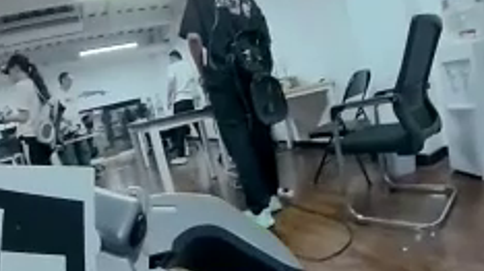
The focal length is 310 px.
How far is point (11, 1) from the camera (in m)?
3.11
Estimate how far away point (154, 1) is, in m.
4.58
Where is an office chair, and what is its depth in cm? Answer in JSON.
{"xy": [400, 114], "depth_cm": 124.8}
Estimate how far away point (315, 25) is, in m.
2.81
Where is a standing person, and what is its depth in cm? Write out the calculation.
Pixel: (228, 85)
Endpoints: (211, 104), (277, 79)
Span in pixels = sqrt((277 - 211)**2 + (104 - 79)**2) = 71 px
Physical span ~ 39.0 cm
Depth = focal length * physical span / span in pixels = 310 * 39.0 / 71 = 170.3 cm
